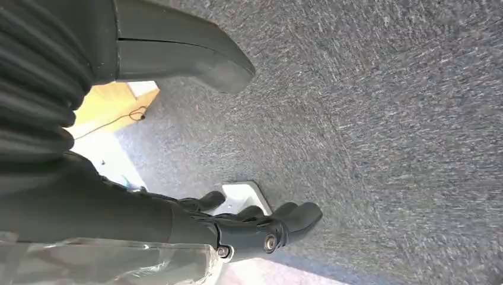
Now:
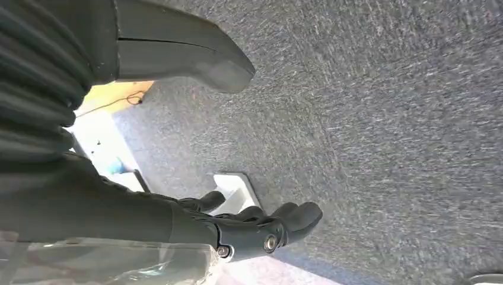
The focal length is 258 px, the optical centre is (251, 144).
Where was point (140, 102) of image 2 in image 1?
[142, 118]
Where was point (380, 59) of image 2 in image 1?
[389, 50]
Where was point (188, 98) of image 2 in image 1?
[191, 110]
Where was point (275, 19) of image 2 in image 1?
[276, 20]
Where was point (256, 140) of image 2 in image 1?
[264, 146]
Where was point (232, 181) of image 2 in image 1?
[241, 190]
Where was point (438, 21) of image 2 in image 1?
[449, 4]
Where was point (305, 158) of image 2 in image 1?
[316, 160]
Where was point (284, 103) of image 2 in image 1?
[291, 105]
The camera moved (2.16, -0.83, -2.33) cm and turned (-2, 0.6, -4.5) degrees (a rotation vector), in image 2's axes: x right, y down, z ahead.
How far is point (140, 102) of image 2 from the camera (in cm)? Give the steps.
Same point in image 1: (142, 118)
Lens distortion: small
With the camera's turn undone = (142, 118) rotated by (2, -0.6, 4.5) degrees = (141, 100)
Shift in y = 100 − 102 = -2 px, too small to triangulate
Depth ≈ 171.4 cm
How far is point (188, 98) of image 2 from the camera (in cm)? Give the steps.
Same point in image 1: (191, 110)
Lens distortion: small
With the camera's turn undone = (191, 110) rotated by (2, -0.6, 4.5) degrees = (191, 96)
Shift in x = 191 − 188 = 3 px, too small to triangulate
Depth ≈ 127.5 cm
